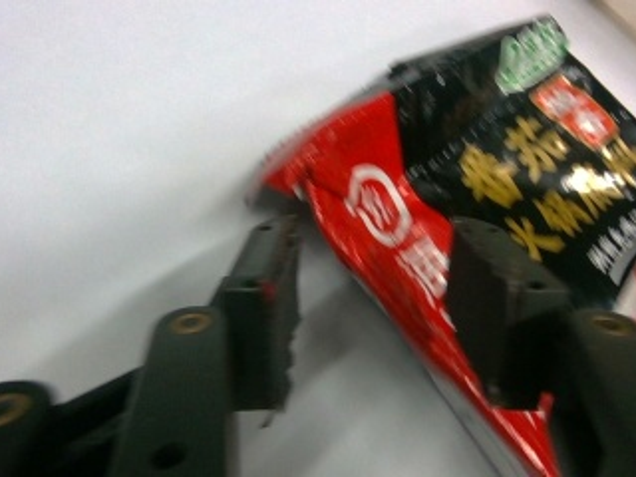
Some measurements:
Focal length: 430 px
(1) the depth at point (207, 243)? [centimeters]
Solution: 13.8 centimeters.
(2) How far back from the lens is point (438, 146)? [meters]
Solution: 0.139 meters.
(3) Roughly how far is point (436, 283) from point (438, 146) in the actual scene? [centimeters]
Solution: 4.8 centimeters.
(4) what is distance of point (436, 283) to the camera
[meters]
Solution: 0.118 meters.
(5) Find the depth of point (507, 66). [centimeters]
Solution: 15.2 centimeters.
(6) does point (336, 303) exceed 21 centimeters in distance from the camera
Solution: No.
